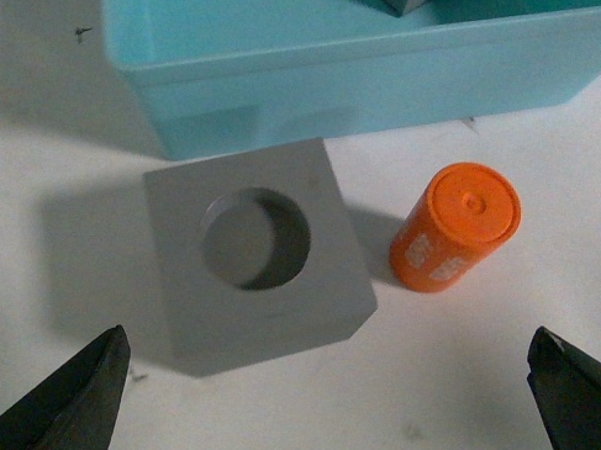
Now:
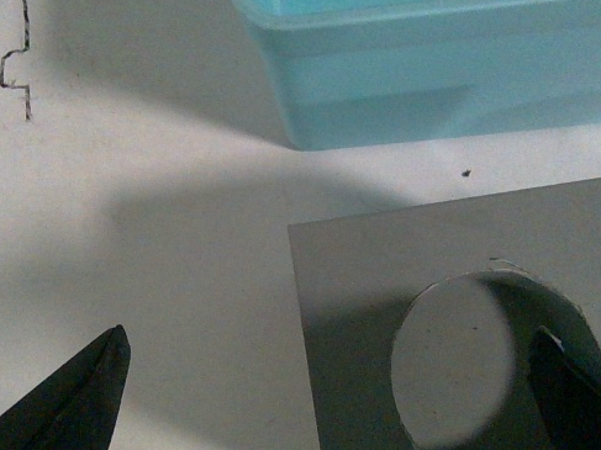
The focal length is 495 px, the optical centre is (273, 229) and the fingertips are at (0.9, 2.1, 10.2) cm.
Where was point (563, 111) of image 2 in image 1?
[330, 123]
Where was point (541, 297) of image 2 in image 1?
[282, 203]
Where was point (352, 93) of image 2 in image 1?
[187, 111]
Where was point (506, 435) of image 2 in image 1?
[268, 276]
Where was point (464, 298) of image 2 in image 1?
[248, 214]
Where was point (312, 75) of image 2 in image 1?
[160, 99]
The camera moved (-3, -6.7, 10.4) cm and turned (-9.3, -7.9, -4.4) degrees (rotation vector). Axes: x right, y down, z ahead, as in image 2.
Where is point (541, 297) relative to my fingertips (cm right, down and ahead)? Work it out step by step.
Match in image 1: (282, 203)
Lens distortion: small
Corrected for the turn = (282, 203) rotated by (9.3, 7.9, 4.4) degrees = (357, 124)
Parallax in x = 357 − 541 = -184 px
Pixels from centre = 357 − 273 = 84 px
Depth = (focal length × move right − pixels from centre × move ahead) / parallax = (495 × (-3) − 84 × 10.4) / (-184) = (-1485 − 873.6) / (-184) = -2358.6 / (-184) = 12.8 cm
Right of the camera = (x − centre x) × depth / focal length = (541 − 273) × 12.8 / 495 = 6.9 cm
Down from the camera = (y − centre y) × depth / focal length = (297 − 229) × 12.8 / 495 = 1.8 cm
Offset = (right, down, depth) − fingertips = (6.9, 1.8, 12.8) − (0.9, 2.1, 10.2) = (6.0, -0.3, 2.6) cm
Between the fingers? no
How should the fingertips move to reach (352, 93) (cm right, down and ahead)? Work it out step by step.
Match in image 1: (187, 111)
Lens distortion: small
Corrected for the turn = (187, 111) rotated by (9.3, 7.9, 4.4) degrees = (266, 20)
Parallax in x = 266 − 352 = -86 px
Pixels from centre = 266 − 273 = -7 px
Depth = (focal length × move right − pixels from centre × move ahead) / parallax = (495 × (-3) − (-7) × 10.4) / (-86) = (-1485 − (-72.8)) / (-86) = -1412.2 / (-86) = 16.4 cm
Right of the camera = (x − centre x) × depth / focal length = (352 − 273) × 16.4 / 495 = 2.6 cm
Down from the camera = (y − centre y) × depth / focal length = (93 − 229) × 16.4 / 495 = -4.5 cm
Offset = (right, down, depth) − fingertips = (2.6, -4.5, 16.4) − (0.9, 2.1, 10.2) = (1.7, -6.6, 6.2) cm
Between the fingers? no
